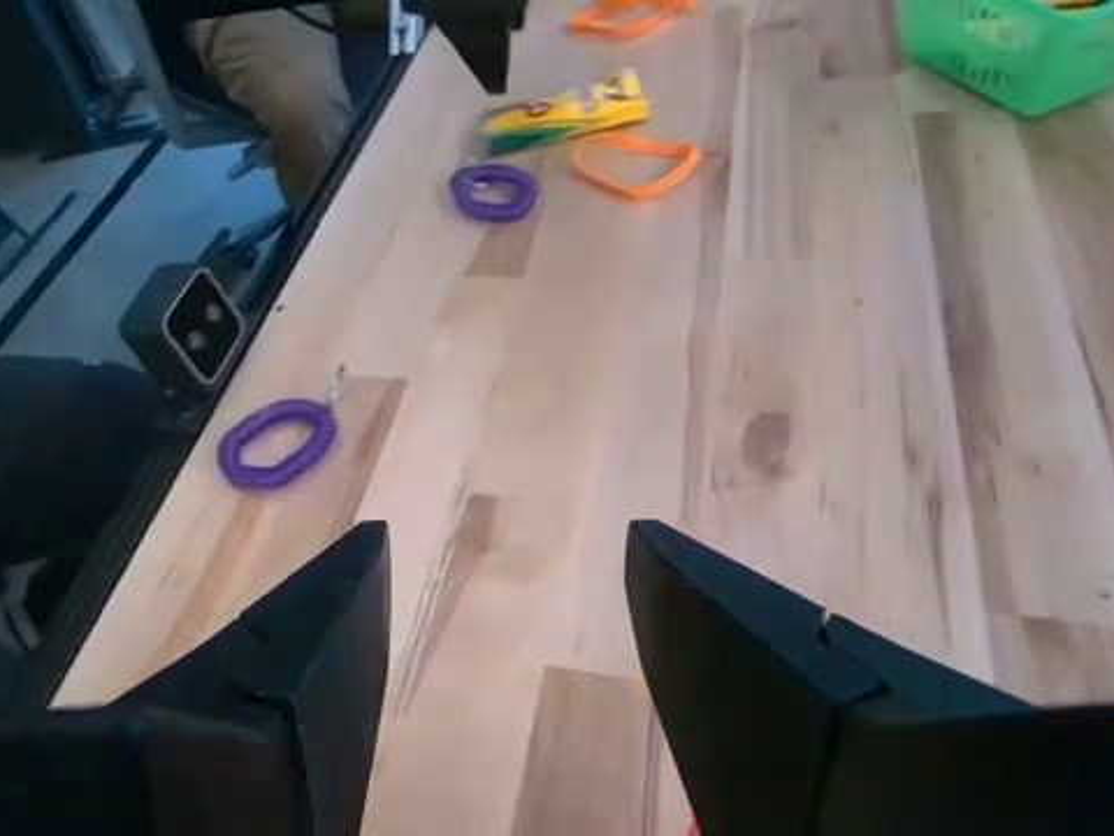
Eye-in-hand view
### 13cm wide hole, the purple coil near x=293, y=409 pass or not
Yes

### How far away does the purple coil near x=293, y=409 sit from the point where this was shot? Give it in centimetres. Answer in a sentence.
The distance from the camera to the purple coil near x=293, y=409 is 34.6cm.

### Give the 3D distance separating the purple coil near x=293, y=409 and the yellow crayon box near x=592, y=107. Give it in centimetres. Answer in a sentence.
The purple coil near x=293, y=409 and the yellow crayon box near x=592, y=107 sit about 24.7cm from each other.

